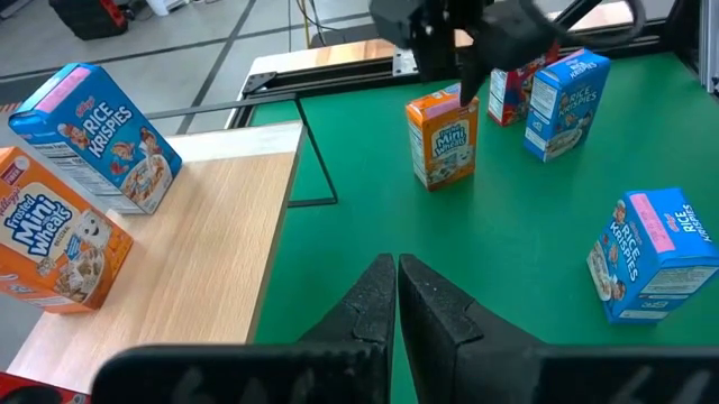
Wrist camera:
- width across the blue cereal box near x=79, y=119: 0.083m.
